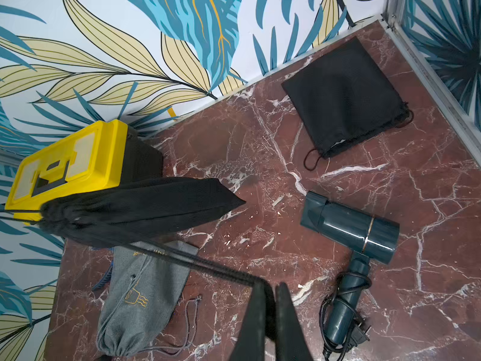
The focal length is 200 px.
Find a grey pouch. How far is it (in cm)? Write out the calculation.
Position in the image: (147, 282)
Endpoints: (106, 298), (169, 317)
Apparent size = √((169 − 106)² + (317 − 298)²) = 66 px
Physical size ≈ 14.0 cm
Depth = focal length × physical size ÷ apparent size = 200 × 14.0 ÷ 66 = 42.4 cm
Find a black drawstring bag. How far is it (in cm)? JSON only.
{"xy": [347, 102], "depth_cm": 45.4}
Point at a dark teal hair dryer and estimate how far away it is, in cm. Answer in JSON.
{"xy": [363, 232], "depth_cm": 32.1}
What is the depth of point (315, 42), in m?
0.57
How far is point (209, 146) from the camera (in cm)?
58.2
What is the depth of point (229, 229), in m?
0.48
